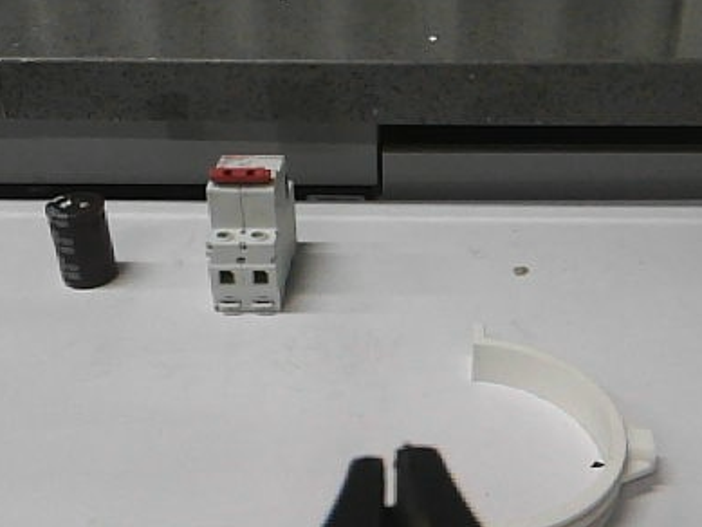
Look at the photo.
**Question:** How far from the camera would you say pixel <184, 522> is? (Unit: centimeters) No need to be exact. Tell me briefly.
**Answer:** The distance from the camera to pixel <184, 522> is 35 centimeters.

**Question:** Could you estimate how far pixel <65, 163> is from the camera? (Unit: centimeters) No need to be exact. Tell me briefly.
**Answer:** In this image, the depth of pixel <65, 163> is roughly 59 centimeters.

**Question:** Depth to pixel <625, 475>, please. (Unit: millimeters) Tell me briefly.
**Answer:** Measured from the camera, pixel <625, 475> is 342 millimeters away.

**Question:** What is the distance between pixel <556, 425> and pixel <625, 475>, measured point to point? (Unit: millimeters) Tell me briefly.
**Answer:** The segment joining pixel <556, 425> and pixel <625, 475> has a length of 49 millimeters.

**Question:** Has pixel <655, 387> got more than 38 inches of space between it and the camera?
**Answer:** nope

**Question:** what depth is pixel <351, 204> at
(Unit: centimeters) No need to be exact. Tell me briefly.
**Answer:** The distance from the camera to pixel <351, 204> is 58 centimeters.

